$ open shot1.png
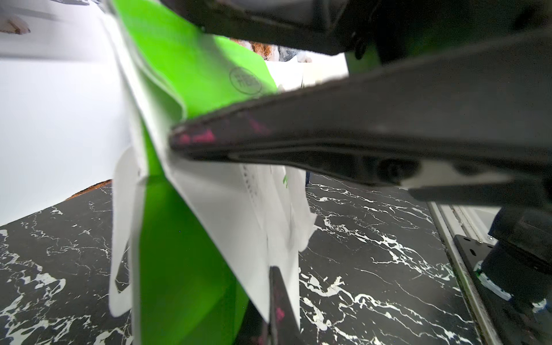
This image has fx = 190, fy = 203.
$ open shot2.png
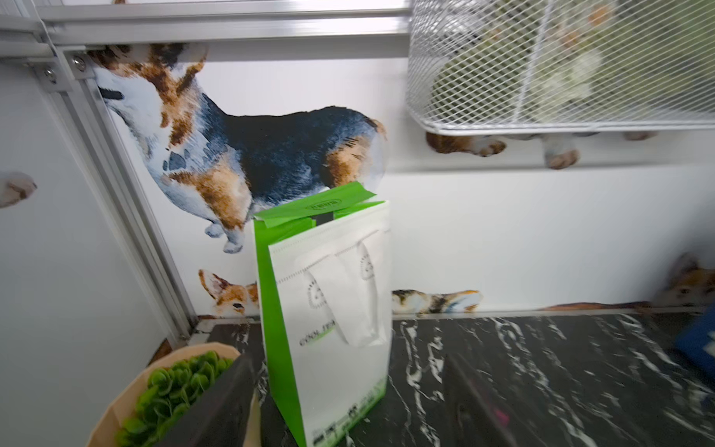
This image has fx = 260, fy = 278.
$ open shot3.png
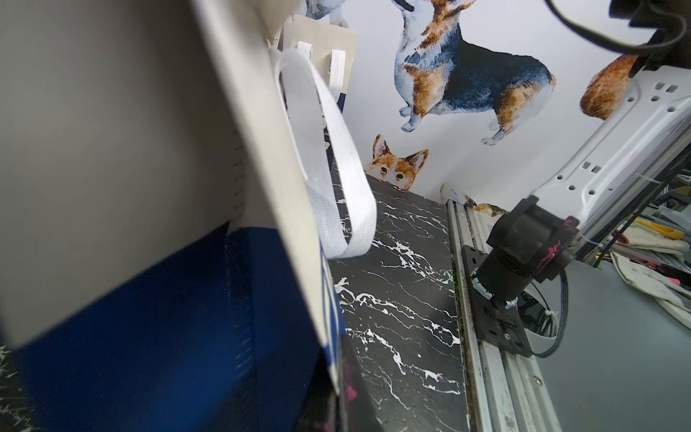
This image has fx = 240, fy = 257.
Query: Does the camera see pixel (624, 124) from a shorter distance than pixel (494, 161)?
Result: Yes.
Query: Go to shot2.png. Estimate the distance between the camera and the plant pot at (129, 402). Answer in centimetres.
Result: 24.6 centimetres.
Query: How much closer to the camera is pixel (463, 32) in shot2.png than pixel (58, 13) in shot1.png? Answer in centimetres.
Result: 16.0 centimetres.
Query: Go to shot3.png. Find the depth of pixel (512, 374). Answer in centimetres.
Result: 30.2 centimetres.
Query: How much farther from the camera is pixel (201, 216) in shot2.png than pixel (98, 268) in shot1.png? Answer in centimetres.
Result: 11.3 centimetres.
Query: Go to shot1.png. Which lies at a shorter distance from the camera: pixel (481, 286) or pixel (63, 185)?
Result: Pixel (481, 286).
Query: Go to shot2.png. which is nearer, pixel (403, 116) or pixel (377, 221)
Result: Pixel (377, 221).
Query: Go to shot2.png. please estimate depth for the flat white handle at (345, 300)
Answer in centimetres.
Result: 21.8 centimetres.
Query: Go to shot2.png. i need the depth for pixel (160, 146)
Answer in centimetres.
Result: 33.3 centimetres.
